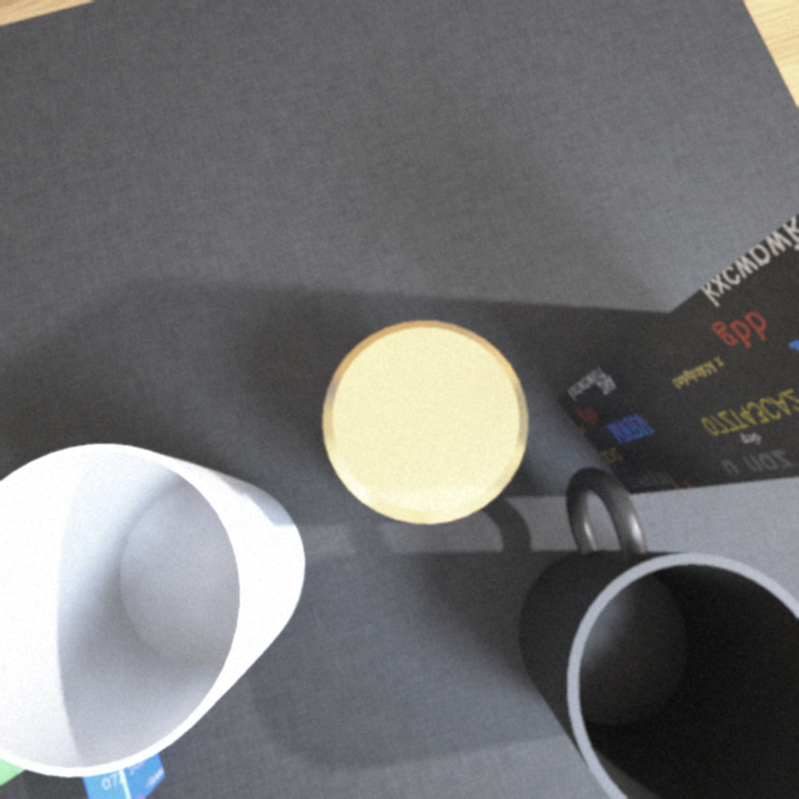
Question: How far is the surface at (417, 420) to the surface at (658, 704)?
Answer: ~7.8 inches.

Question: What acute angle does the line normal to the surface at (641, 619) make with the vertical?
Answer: ~0°.

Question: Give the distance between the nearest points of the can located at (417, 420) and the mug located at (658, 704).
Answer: ~1.3 inches.

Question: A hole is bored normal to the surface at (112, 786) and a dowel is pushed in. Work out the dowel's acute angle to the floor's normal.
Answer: ~0°.

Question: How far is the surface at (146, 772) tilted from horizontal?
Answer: ~90°.

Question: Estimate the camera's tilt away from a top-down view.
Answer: ~11°.

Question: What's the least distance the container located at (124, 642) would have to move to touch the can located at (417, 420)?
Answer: ~1.4 inches.

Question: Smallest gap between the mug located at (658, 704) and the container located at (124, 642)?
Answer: ~4.2 inches.

